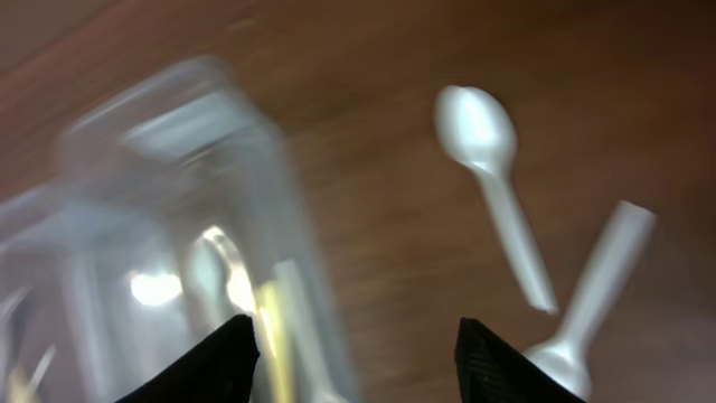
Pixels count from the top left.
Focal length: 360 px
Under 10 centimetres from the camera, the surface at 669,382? no
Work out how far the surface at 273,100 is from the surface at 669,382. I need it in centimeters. 35.8
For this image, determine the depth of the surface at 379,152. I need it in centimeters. 29.8
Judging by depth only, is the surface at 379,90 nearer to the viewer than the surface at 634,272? no
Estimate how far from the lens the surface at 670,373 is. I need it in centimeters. 22.9
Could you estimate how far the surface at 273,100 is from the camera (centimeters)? 33.0
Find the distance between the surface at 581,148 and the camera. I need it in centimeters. 25.9
